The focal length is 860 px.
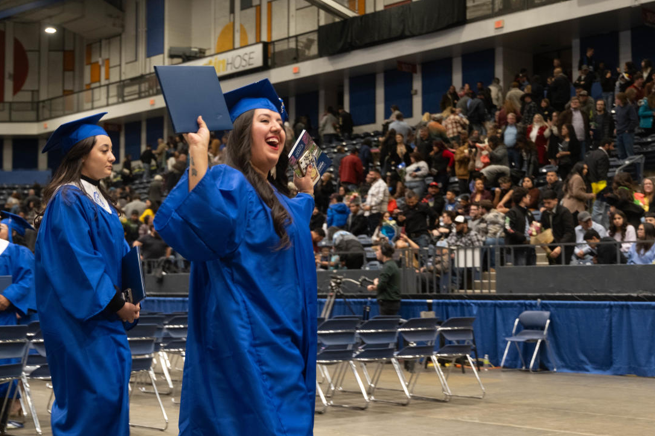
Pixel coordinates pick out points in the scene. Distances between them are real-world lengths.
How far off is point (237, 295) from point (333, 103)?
27.7 m

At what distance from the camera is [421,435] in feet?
25.3

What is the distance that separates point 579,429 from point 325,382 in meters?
4.63

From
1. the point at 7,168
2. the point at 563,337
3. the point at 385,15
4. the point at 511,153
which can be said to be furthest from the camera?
the point at 7,168

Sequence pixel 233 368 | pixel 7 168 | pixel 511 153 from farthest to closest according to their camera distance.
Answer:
pixel 7 168, pixel 511 153, pixel 233 368

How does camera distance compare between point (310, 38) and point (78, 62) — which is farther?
point (78, 62)

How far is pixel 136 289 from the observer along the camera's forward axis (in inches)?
176

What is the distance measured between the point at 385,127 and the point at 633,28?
6779mm

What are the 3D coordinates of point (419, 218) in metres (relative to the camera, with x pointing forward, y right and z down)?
(15.99, 1.70, 0.02)

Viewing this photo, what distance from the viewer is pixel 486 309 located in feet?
44.9

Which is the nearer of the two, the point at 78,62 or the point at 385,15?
the point at 385,15

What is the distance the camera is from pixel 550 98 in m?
19.5

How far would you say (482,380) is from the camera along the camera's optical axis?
11.9 metres

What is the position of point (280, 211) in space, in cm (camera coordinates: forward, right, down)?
(316, -17, -2)

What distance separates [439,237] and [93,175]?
37.4 feet

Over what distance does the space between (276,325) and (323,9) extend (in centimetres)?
2493

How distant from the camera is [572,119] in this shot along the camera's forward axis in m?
17.2

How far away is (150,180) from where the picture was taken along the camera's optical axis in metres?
31.1

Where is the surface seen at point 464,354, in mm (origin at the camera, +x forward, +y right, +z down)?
(10586, 1681, 1674)

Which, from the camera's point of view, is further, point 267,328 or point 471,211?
point 471,211

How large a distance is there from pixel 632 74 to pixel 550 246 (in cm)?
706

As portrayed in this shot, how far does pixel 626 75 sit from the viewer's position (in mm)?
18422

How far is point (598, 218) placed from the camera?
14.5 meters
